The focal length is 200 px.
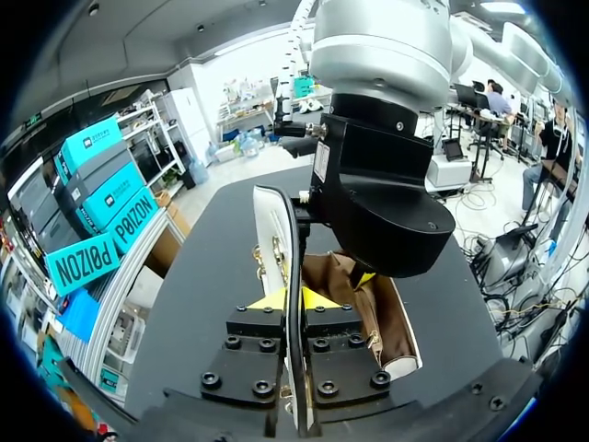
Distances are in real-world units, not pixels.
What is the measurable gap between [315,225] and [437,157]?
5.385 feet

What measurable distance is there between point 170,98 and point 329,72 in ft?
13.726

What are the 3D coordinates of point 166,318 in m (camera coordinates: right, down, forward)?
(-0.294, 0.227, 0.334)

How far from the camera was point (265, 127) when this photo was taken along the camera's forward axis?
4.210m

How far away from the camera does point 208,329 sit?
0.302 meters

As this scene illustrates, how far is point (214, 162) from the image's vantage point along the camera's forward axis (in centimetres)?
404.8

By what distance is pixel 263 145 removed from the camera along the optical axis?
3.926 m

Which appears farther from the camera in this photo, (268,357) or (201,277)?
(201,277)

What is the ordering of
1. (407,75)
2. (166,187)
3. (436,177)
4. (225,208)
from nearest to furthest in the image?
(407,75) → (225,208) → (436,177) → (166,187)

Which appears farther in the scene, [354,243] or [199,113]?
[199,113]

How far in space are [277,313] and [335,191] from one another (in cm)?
7.4

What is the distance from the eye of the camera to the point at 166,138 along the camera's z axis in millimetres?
2774

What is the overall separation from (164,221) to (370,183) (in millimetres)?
1067

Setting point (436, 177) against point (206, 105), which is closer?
point (436, 177)

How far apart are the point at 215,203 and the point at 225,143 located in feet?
13.475

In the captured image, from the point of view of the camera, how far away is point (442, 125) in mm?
1321

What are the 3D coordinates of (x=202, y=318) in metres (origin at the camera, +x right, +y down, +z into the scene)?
(-0.183, 0.198, 0.324)

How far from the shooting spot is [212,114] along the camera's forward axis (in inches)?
155.18

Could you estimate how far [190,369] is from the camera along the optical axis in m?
0.234

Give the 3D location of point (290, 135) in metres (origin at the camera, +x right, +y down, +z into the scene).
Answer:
(-0.003, -0.056, 0.121)

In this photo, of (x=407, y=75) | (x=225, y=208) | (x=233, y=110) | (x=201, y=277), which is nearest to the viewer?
(x=407, y=75)

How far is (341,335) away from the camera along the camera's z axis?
0.072 m

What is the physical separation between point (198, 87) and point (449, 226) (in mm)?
5024
